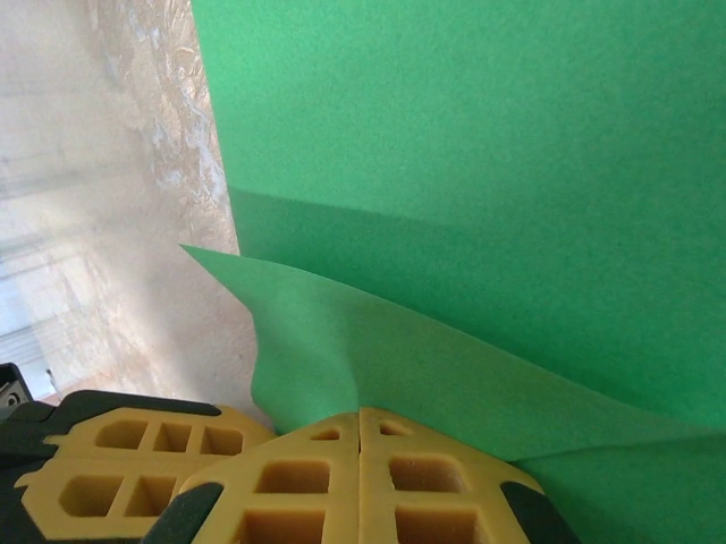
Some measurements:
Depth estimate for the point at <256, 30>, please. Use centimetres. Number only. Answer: 7.6
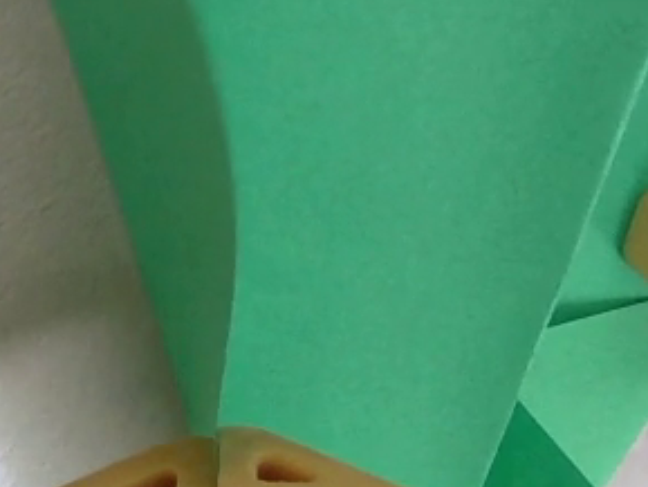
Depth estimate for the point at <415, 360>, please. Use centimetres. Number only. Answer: 12.4
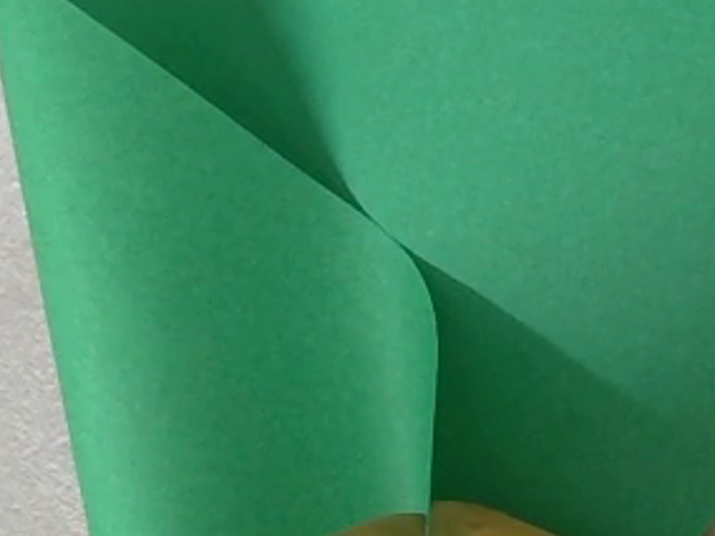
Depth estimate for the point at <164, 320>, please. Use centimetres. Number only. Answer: 10.8
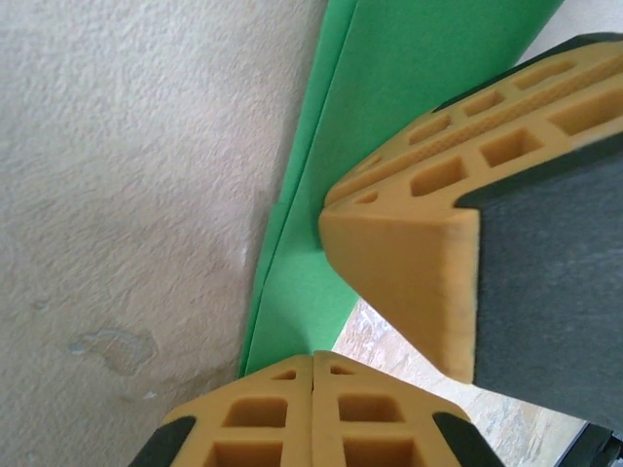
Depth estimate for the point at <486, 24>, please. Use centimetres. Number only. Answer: 9.4
